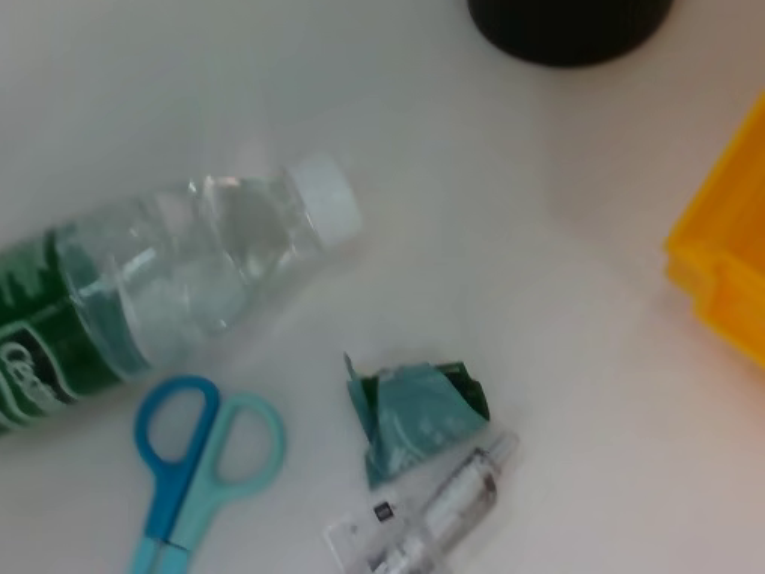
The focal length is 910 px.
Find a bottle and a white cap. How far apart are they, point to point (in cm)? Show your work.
Bottle: at (104, 299), depth ≈ 29.2 cm
White cap: at (324, 190), depth ≈ 31.6 cm
Difference in the image plane ≈ 8.0 cm
Depth difference = 31.6 - 29.2 = 2.4 cm
Distance = √(difference in the image plane² + depth difference²) = √(8.0² + 2.4²) = 8.4 cm
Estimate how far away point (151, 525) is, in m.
0.30
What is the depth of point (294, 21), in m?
0.39
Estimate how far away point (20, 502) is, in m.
0.32
